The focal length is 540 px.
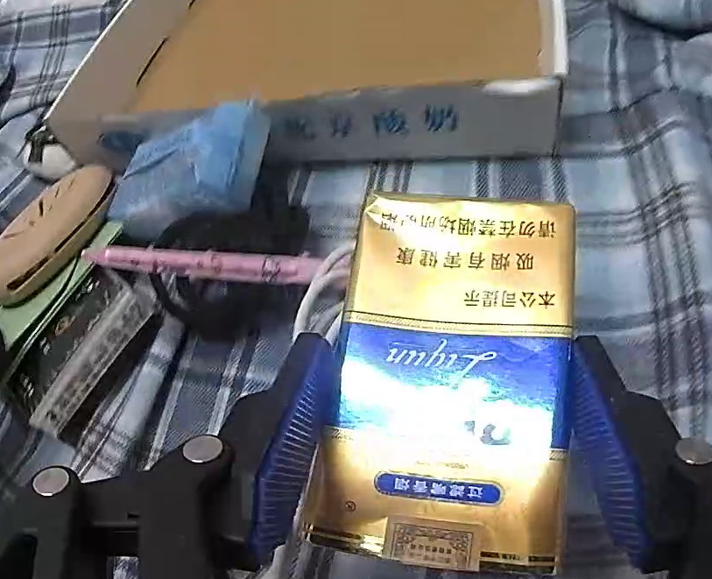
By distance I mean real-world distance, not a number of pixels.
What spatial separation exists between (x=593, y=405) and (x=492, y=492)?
28 mm

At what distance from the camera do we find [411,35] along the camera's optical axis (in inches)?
9.77

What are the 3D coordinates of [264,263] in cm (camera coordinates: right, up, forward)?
(-2.9, 0.8, 16.8)

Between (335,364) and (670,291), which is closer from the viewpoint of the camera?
(335,364)

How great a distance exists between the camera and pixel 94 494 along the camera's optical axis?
7.9 centimetres

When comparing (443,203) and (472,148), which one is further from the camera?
(472,148)

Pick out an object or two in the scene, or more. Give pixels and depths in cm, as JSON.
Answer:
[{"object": "pink pen", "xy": [208, 263], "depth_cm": 16.2}]

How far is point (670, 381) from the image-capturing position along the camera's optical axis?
5.32 inches

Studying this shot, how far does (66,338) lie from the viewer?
0.17 meters

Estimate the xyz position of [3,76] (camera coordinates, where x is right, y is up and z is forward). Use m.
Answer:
(-0.258, 0.135, 0.301)

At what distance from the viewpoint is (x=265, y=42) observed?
0.907 ft

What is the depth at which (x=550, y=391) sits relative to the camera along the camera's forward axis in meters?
0.11

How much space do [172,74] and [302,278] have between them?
7.38 inches

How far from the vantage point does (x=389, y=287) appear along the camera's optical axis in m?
0.12

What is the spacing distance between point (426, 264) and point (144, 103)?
227 millimetres

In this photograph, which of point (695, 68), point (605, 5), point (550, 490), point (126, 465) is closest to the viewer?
point (550, 490)

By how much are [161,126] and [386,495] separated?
175 mm

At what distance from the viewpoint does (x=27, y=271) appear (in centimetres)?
18.6
